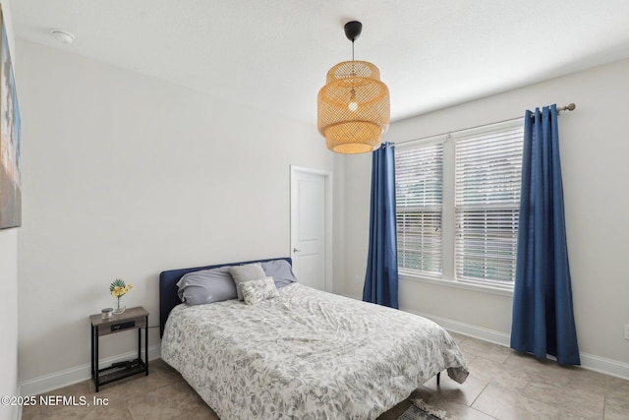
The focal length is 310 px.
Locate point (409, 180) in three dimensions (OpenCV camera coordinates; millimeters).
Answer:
(1219, -379, 3990)

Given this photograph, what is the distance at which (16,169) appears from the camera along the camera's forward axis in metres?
1.62

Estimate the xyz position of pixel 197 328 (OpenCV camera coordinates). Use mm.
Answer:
(-885, 888, 2338)

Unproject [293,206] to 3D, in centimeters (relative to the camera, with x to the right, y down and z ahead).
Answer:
(-28, -5, 406)

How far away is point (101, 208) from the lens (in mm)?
2594

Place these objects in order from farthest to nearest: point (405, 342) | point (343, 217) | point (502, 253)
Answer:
point (343, 217) → point (502, 253) → point (405, 342)

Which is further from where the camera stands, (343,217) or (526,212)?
(343,217)

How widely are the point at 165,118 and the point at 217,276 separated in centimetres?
160

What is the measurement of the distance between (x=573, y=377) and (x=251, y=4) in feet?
12.1

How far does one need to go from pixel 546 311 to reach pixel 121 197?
396 cm

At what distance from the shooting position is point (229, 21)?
2.09 meters

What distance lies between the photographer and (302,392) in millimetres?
1505

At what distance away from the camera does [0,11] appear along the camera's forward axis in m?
1.05

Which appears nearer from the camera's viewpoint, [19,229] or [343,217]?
[19,229]

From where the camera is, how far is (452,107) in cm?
359

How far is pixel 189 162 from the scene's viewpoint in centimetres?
311

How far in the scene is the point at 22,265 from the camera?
226 centimetres

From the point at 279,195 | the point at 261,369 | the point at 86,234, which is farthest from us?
the point at 279,195

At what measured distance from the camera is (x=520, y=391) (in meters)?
2.32

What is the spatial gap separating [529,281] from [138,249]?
11.9ft

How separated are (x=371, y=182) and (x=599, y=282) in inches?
96.4

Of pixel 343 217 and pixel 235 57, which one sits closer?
pixel 235 57

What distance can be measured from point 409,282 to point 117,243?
3.24 meters
